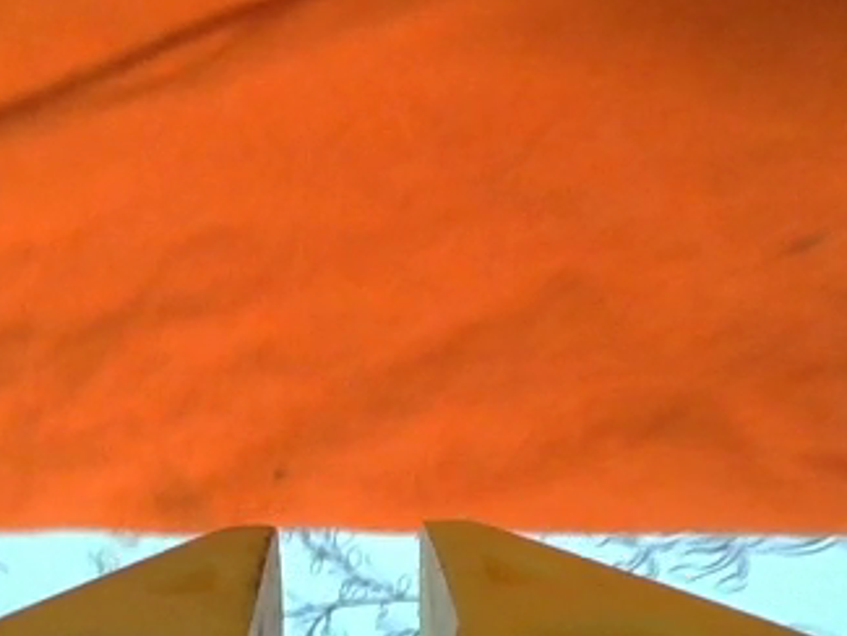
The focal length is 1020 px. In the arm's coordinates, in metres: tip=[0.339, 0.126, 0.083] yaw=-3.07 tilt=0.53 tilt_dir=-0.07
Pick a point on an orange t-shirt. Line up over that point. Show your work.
Orange t-shirt: at (183, 45)
Where the gripper would land: (577, 275)
Offset right in the image: about -0.067 m
Offset up in the image: about 0.028 m
Image right, in the arm's axes = (cos(yaw), sin(yaw)) = (cos(-3.07), sin(-3.07)) = (-0.997, -0.072)
Image up, in the arm's axes = (-sin(yaw), cos(yaw)) = (0.072, -0.997)
Move = offset right * image right + offset up * image up = -0.067 * (-0.997, -0.072) + 0.028 * (0.072, -0.997) = (0.069, -0.023) m
Target = tip + move = (0.339, 0.126) + (0.069, -0.023) = (0.408, 0.103) m
Length of the move = sqrt(0.069^2 + (-0.023)^2) = 0.073 m
Lined up before moving (within 0.02 m)? 0.073 >= 0.02, so no
